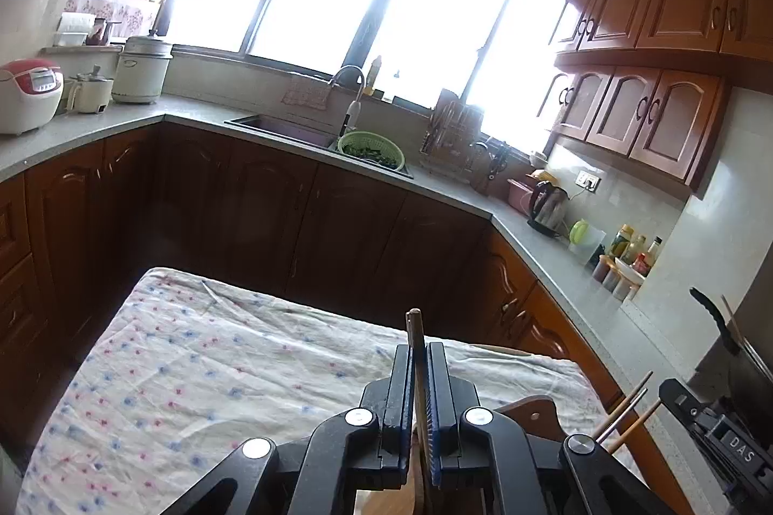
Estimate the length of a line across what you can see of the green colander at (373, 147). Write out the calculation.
Actual span: about 29.9 cm
Opposite edges: (340, 137), (404, 157)
Span in the image = sqrt((404 - 340)^2 + (157 - 137)^2) = 67 px
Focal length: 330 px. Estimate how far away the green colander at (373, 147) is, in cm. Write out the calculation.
Distance = focal length * actual span / span in the image = 330 * 29.9 / 67 = 147.3 cm
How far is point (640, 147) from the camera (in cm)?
93.1
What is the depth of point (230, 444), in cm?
24.2
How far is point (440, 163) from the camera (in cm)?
157.8
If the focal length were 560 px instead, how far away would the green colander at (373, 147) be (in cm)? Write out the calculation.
Distance = focal length * actual span / span in the image = 560 * 29.9 / 67 = 249.9 cm
